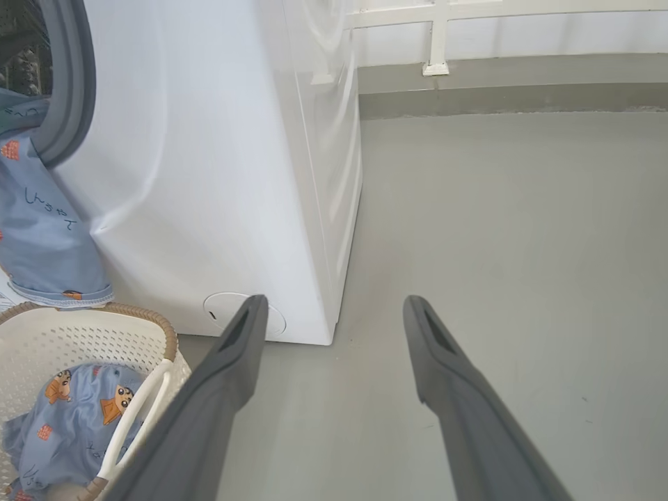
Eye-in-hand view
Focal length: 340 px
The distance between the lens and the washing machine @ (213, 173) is 27.0cm.
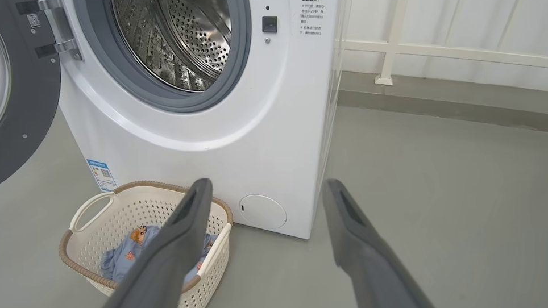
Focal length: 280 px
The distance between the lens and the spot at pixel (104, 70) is 51.5cm.
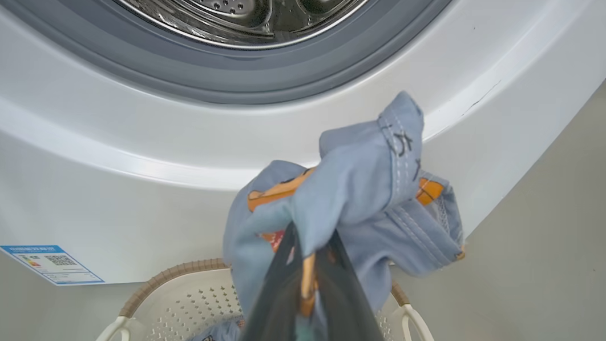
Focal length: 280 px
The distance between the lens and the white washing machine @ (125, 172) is 23.6cm.
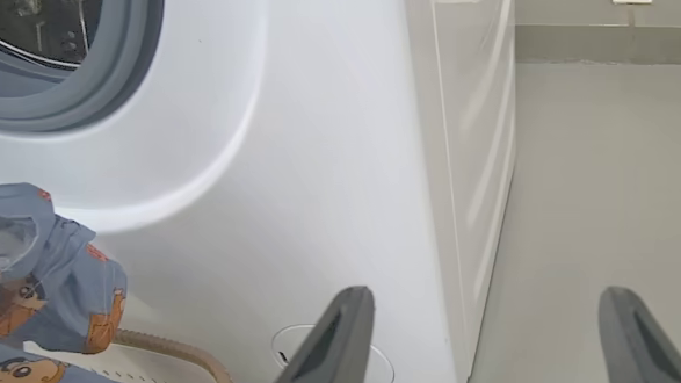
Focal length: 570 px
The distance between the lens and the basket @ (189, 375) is 47.6cm.
